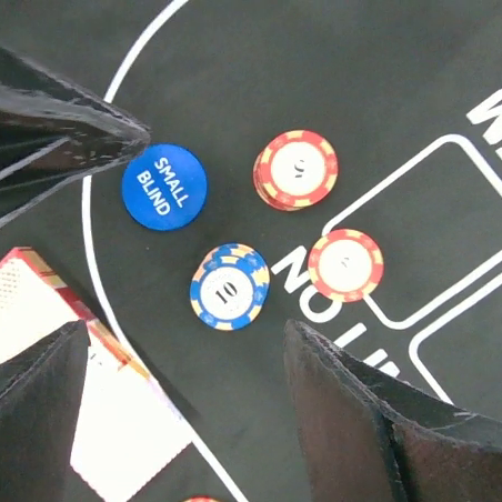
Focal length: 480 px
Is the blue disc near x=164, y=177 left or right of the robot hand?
Left.
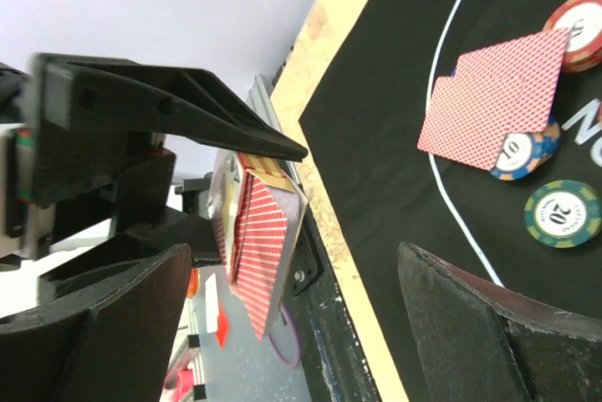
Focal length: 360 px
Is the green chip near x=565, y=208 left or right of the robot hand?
Right.
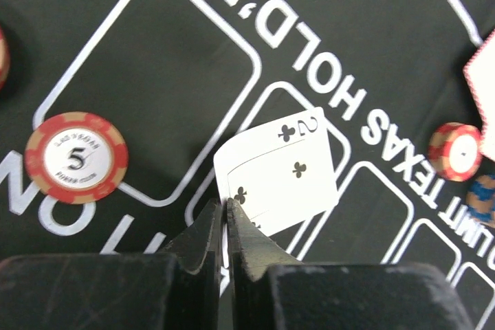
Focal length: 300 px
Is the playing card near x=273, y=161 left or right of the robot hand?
Right.
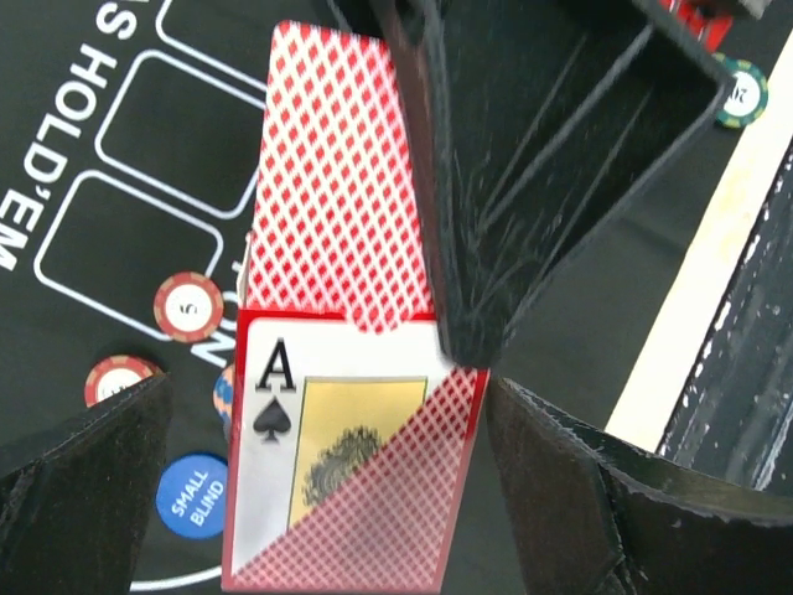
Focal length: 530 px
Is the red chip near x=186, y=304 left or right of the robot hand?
Left.
